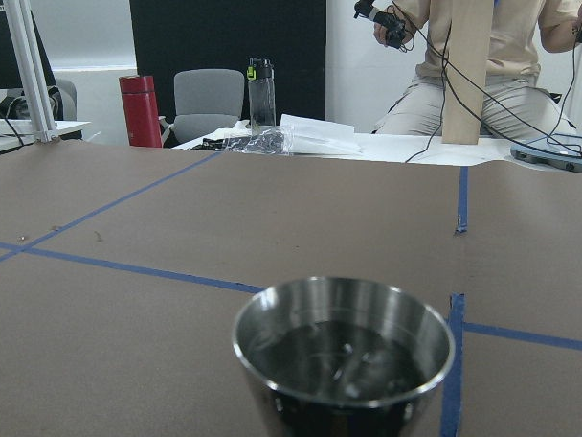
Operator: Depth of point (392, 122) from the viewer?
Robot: 1.50 metres.
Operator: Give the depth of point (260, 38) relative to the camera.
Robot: 2.47 metres.
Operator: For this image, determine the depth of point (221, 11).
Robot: 2.48 metres.
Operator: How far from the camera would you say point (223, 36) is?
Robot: 2.52 metres.
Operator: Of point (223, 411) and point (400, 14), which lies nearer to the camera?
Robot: Point (223, 411).
